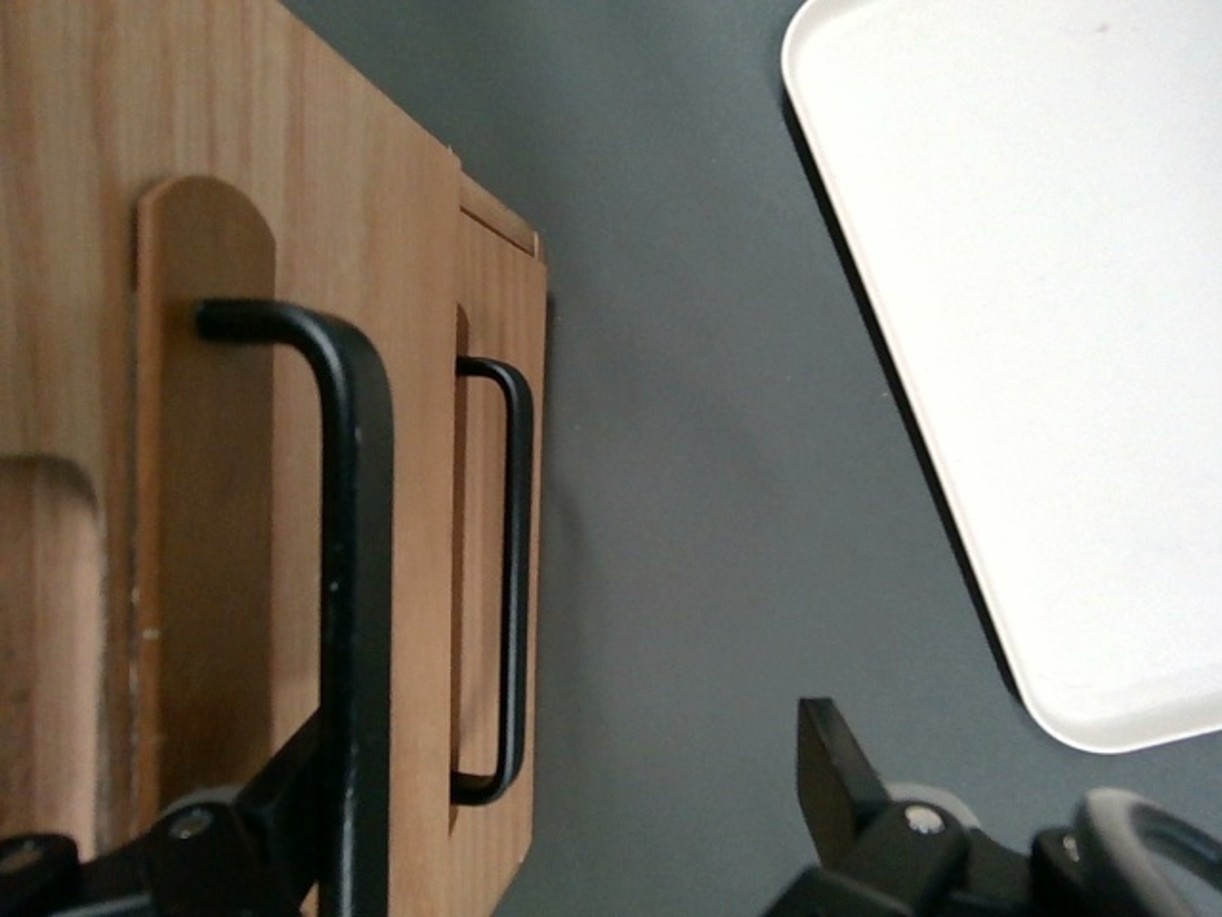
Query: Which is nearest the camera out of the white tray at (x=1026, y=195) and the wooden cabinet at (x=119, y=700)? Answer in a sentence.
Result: Pretty sure it's the wooden cabinet.
